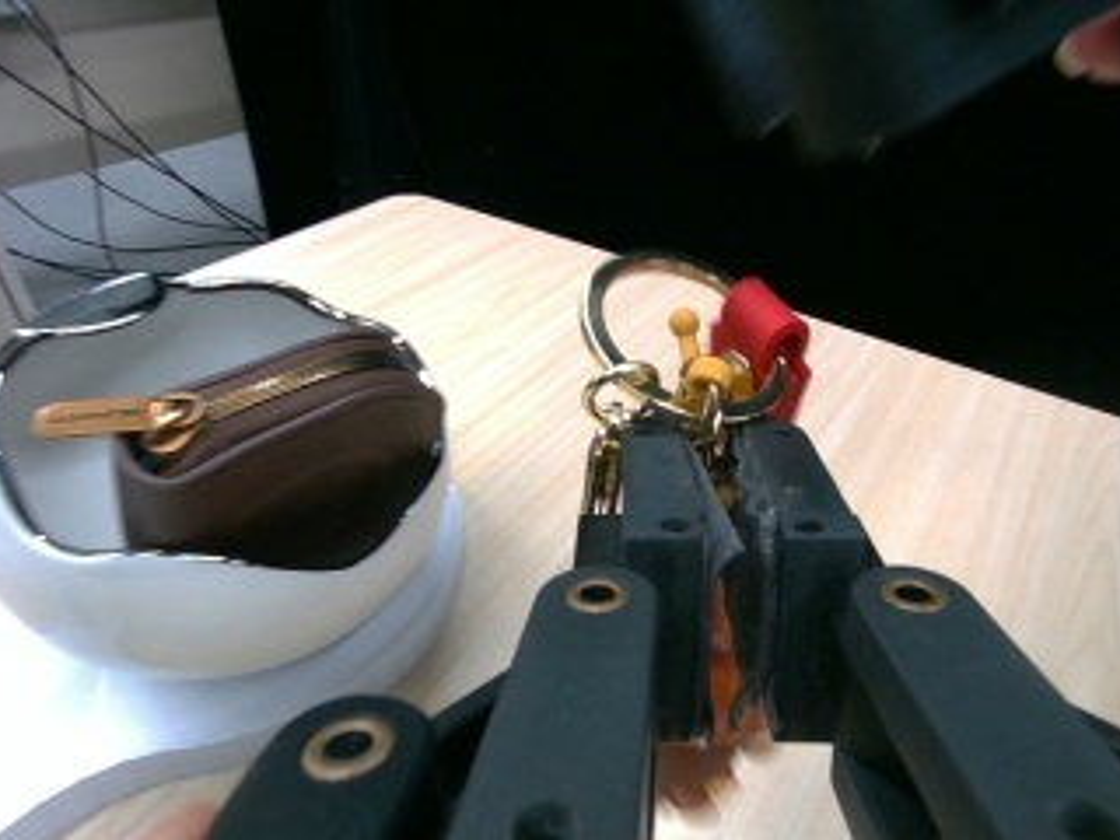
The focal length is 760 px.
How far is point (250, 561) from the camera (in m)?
0.191
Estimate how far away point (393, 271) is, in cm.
49.9
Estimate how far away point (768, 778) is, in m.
0.240
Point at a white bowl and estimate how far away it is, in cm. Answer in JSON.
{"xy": [159, 614], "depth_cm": 19.0}
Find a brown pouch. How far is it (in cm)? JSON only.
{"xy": [278, 477], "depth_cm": 18.6}
